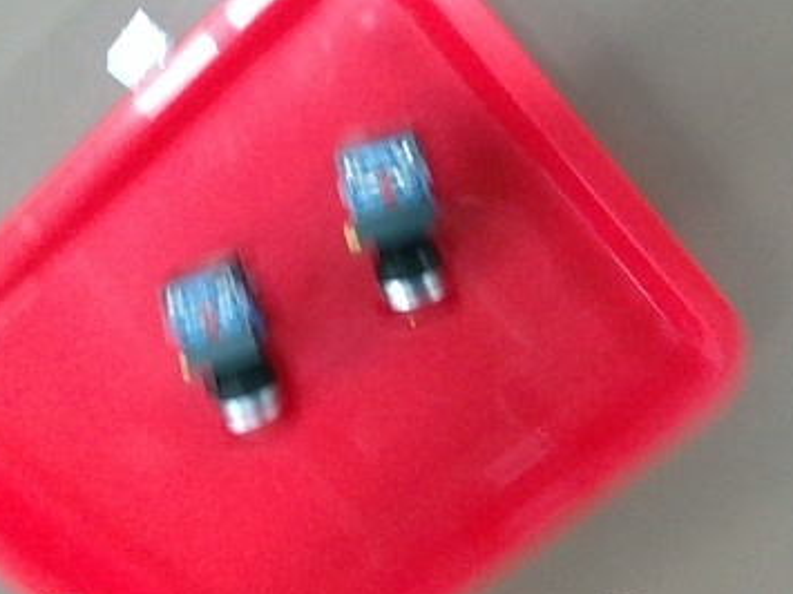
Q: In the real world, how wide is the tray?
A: Around 32.7 cm
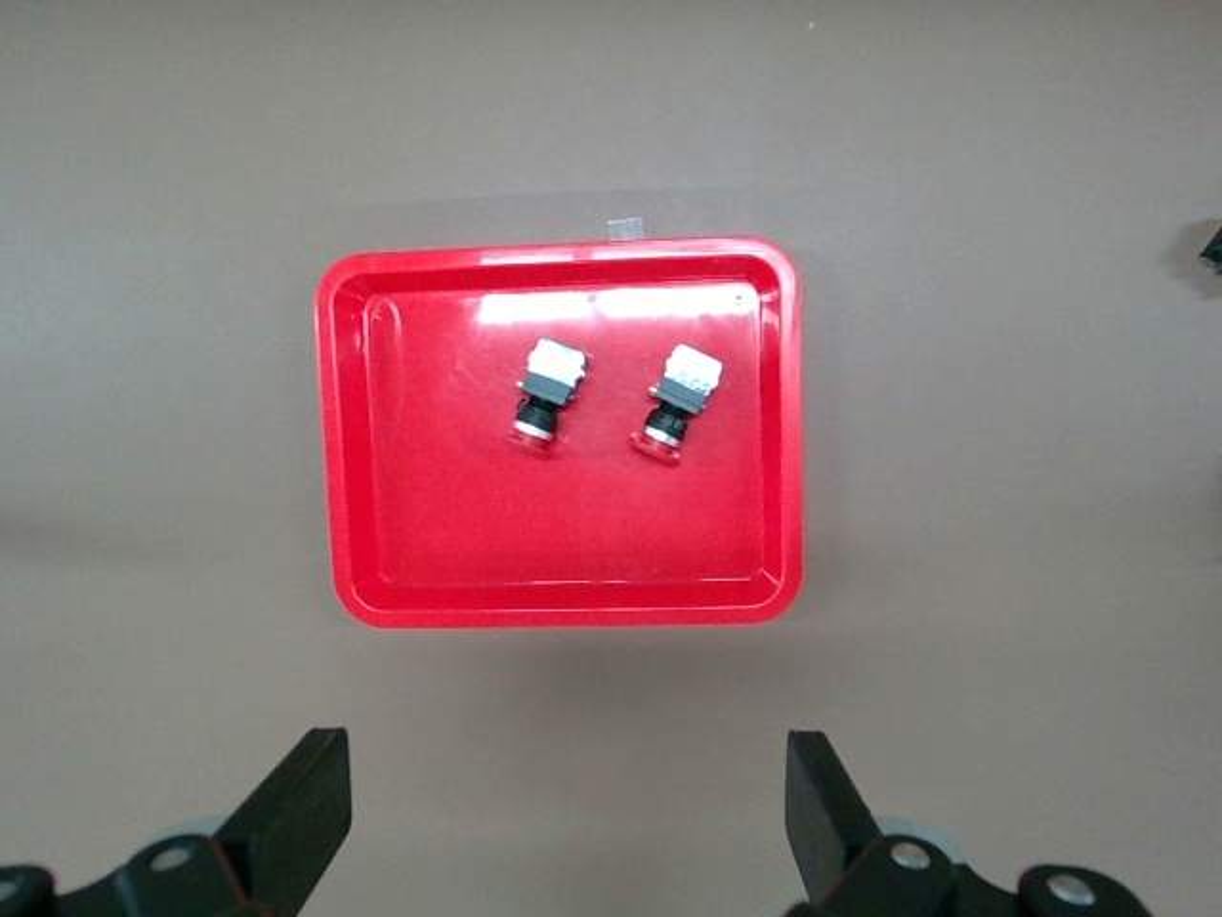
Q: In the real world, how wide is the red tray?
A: Around 33.1 cm
